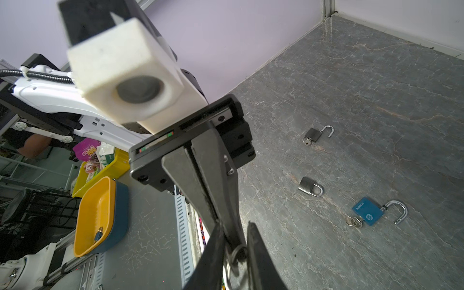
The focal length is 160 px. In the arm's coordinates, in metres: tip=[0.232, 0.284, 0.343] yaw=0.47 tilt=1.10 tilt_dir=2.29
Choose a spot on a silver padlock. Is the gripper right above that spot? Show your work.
Silver padlock: pixel (310, 188)
Where the gripper would land: (236, 233)
Gap right in the picture ~ 0.043 m
Gap up in the picture ~ 0.108 m
Picture right, in the arm's axes = (cos(yaw), sin(yaw)) = (cos(0.47), sin(0.47)) = (0.892, 0.453)
Picture up, in the arm's axes = (-sin(yaw), cos(yaw)) = (-0.453, 0.892)
Move = gap right * picture right + gap up * picture up = 0.043 * (0.892, 0.453) + 0.108 * (-0.453, 0.892) = (-0.011, 0.116) m
Target = tip + move = (0.232, 0.284) + (-0.011, 0.116) = (0.221, 0.400) m
Distance to move = sqrt((-0.011)**2 + 0.116**2) = 0.117 m
Lined up (within 0.02 m)? 0.117 >= 0.02, so no
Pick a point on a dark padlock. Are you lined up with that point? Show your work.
Dark padlock: pixel (313, 135)
Where the gripper would land: (236, 233)
Gap right in the picture ~ 0.083 m
Gap up in the picture ~ 0.238 m
Picture right, in the arm's axes = (cos(yaw), sin(yaw)) = (cos(0.47), sin(0.47)) = (0.892, 0.453)
Picture up, in the arm's axes = (-sin(yaw), cos(yaw)) = (-0.453, 0.892)
Move = gap right * picture right + gap up * picture up = 0.083 * (0.892, 0.453) + 0.238 * (-0.453, 0.892) = (-0.034, 0.250) m
Target = tip + move = (0.232, 0.284) + (-0.034, 0.250) = (0.198, 0.534) m
Distance to move = sqrt((-0.034)**2 + 0.250**2) = 0.252 m
Lined up (within 0.02 m)? 0.252 >= 0.02, so no
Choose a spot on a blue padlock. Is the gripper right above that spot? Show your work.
Blue padlock: pixel (368, 211)
Where the gripper would land: (236, 233)
Gap right in the picture ~ 0.136 m
Gap up in the picture ~ 0.050 m
Picture right, in the arm's axes = (cos(yaw), sin(yaw)) = (cos(0.47), sin(0.47)) = (0.892, 0.453)
Picture up, in the arm's axes = (-sin(yaw), cos(yaw)) = (-0.453, 0.892)
Move = gap right * picture right + gap up * picture up = 0.136 * (0.892, 0.453) + 0.050 * (-0.453, 0.892) = (0.099, 0.106) m
Target = tip + move = (0.232, 0.284) + (0.099, 0.106) = (0.331, 0.390) m
Distance to move = sqrt(0.099**2 + 0.106**2) = 0.145 m
Lined up (within 0.02 m)? 0.145 >= 0.02, so no
